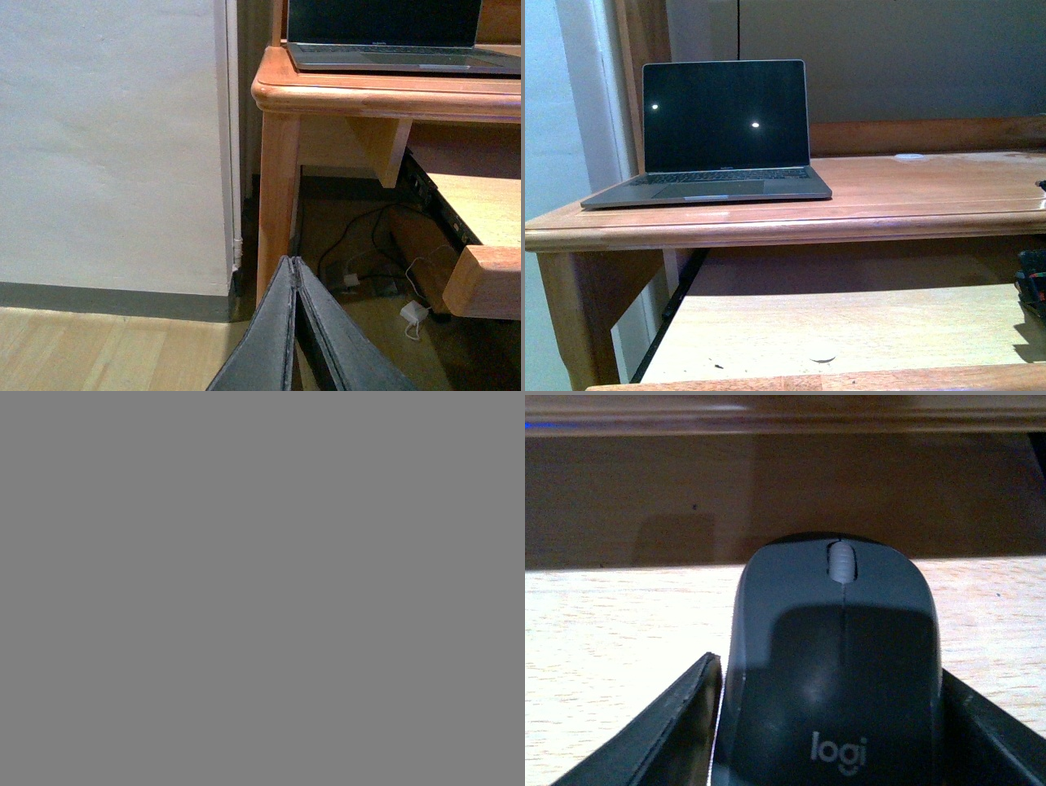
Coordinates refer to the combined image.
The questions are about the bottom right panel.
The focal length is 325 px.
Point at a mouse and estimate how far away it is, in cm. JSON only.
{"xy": [838, 663], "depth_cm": 8.0}
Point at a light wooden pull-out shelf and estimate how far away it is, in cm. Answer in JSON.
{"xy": [614, 624], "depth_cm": 11.1}
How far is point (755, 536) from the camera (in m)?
0.12
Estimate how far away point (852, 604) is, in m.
0.09
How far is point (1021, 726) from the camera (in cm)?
7.0
